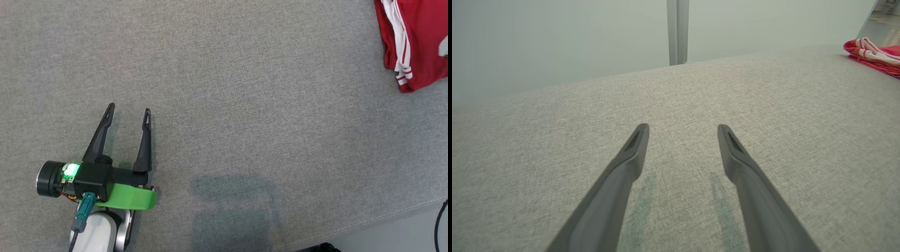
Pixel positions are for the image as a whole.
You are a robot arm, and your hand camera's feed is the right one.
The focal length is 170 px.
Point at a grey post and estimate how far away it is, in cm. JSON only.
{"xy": [678, 31], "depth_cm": 57.0}
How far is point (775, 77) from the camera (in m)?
0.251
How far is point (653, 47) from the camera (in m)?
0.565
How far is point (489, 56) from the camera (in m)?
0.428
